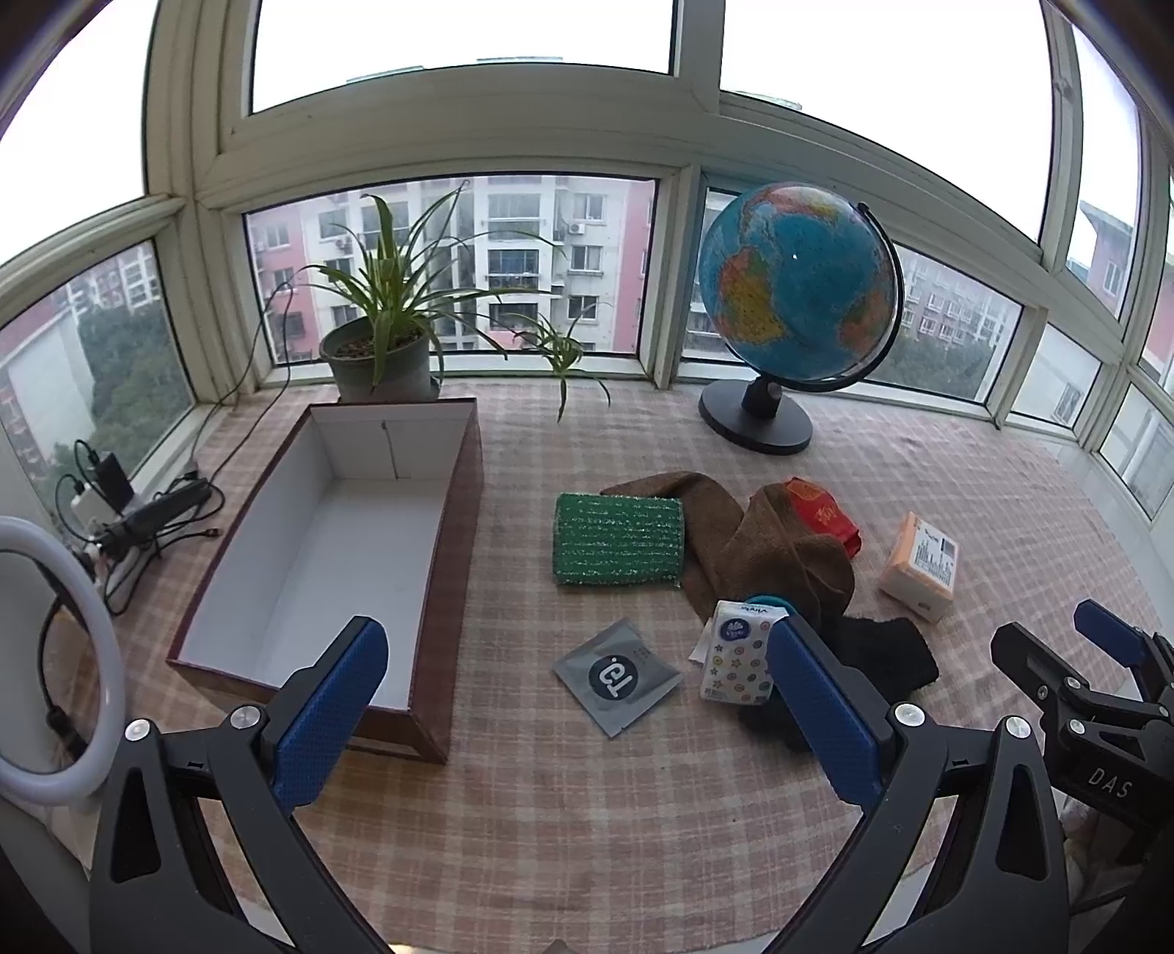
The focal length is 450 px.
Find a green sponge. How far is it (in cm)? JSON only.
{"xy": [609, 541], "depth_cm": 39.0}
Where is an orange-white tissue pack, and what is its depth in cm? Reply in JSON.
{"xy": [919, 574], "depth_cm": 35.3}
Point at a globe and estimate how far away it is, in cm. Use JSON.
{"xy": [797, 273], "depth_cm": 37.1}
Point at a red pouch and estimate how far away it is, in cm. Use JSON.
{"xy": [813, 501], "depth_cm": 42.1}
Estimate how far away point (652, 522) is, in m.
0.399
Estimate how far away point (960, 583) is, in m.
0.398
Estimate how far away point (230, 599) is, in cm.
26.7
